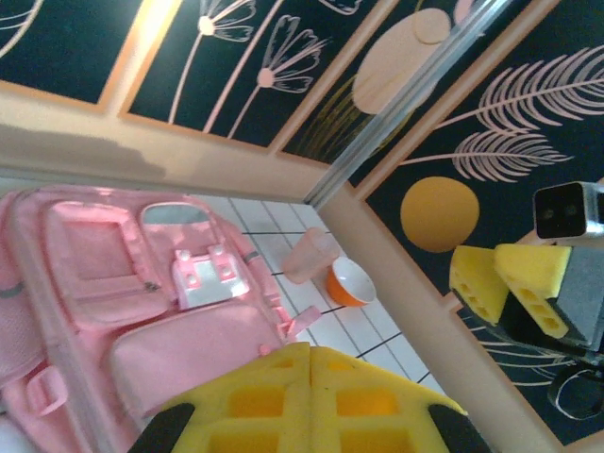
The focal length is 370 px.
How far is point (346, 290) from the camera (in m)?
0.722
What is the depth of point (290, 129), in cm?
78.4
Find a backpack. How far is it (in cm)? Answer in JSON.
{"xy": [137, 296], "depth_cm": 41.4}
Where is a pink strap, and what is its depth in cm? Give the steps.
Position in the image: (47, 389)
Endpoints: (28, 400), (63, 382)
Span in the image = √((63 - 28)² + (400 - 382)²) = 39 px
Physical span ≈ 3.4 cm
Depth = focal length × physical span / span in the image = 370 × 3.4 / 39 = 32.3 cm
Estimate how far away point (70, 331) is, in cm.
34.5
